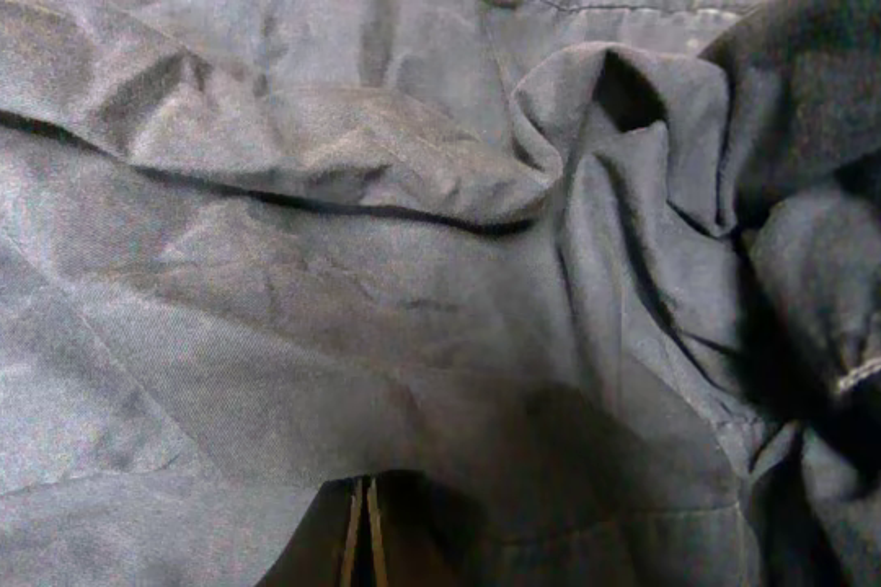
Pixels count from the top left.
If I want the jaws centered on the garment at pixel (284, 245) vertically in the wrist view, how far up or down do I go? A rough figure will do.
1 in up
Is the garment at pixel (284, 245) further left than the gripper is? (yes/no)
Yes
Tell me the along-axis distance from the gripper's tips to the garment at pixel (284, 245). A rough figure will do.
2 in
